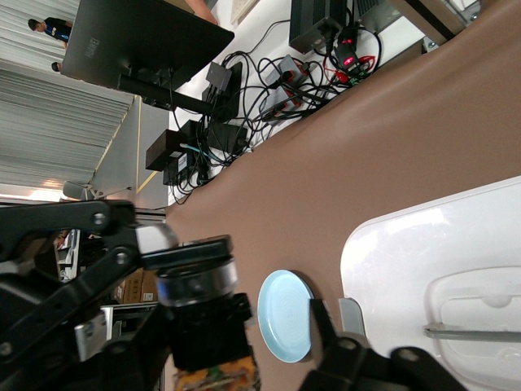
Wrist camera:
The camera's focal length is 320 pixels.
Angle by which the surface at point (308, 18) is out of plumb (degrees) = 88
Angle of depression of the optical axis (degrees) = 36
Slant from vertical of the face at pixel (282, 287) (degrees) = 82
